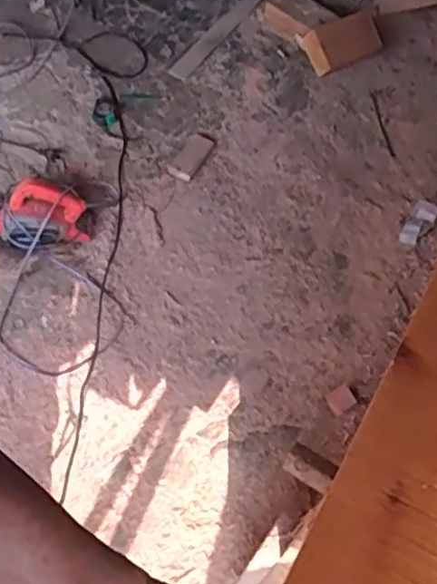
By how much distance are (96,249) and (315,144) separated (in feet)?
2.278

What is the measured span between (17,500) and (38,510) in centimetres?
1.6

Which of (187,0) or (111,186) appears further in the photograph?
(187,0)

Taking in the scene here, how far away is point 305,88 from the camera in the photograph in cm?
201.3

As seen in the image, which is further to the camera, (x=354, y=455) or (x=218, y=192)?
(x=218, y=192)

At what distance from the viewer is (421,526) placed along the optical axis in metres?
0.534

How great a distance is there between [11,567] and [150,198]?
143.3cm

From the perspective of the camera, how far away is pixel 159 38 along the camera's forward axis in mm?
2065

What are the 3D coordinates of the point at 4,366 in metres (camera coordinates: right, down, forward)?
(-0.469, 0.164, 1.428)

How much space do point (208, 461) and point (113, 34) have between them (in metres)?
1.350

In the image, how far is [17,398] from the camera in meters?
1.395

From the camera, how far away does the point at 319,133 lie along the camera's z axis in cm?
190.4

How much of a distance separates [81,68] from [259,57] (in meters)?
0.540

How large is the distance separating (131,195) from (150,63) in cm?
50.7

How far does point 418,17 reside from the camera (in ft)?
7.238

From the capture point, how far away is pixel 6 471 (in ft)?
1.147

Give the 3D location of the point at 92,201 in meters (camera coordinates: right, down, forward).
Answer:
(-0.316, -0.226, 1.661)

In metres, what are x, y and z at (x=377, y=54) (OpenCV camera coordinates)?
(0.498, -0.742, 2.126)

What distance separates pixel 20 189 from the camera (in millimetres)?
1507

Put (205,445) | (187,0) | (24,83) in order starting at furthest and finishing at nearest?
(187,0) → (24,83) → (205,445)

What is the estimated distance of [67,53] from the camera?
1.929 meters

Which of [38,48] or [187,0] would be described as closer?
[38,48]

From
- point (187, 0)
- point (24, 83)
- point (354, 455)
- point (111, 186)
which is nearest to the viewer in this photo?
point (354, 455)
